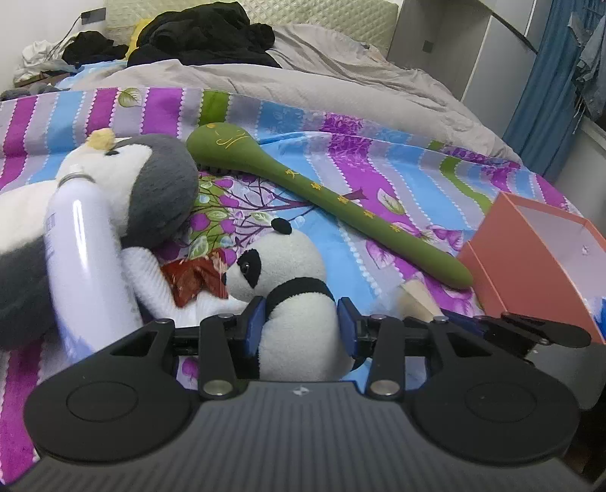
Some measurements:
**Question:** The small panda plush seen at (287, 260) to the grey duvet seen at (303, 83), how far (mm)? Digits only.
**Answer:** 472

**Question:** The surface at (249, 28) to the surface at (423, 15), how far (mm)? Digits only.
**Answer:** 1593

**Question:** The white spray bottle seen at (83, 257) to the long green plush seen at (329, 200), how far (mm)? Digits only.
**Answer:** 280

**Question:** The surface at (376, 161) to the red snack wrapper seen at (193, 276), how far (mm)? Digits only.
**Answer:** 384

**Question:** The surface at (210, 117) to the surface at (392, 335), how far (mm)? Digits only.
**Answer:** 457

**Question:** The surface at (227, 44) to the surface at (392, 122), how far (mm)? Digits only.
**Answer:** 527

